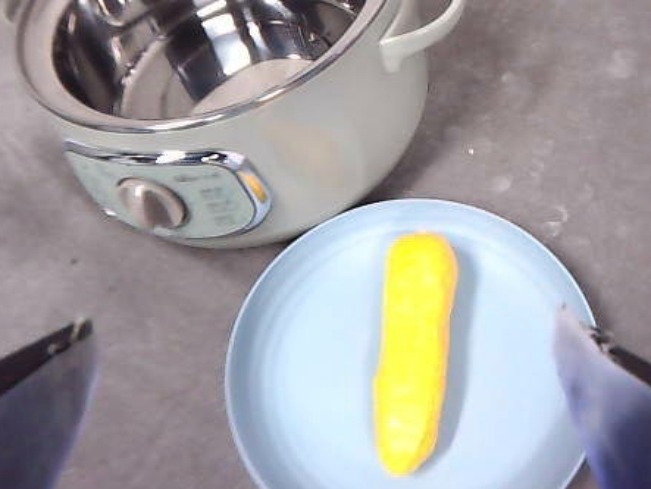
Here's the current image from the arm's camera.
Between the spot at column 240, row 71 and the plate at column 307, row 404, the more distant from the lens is the spot at column 240, row 71.
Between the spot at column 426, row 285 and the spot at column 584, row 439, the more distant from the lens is the spot at column 426, row 285.
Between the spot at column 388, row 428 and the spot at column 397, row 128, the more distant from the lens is the spot at column 397, row 128.
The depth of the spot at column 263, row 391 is 38 cm.
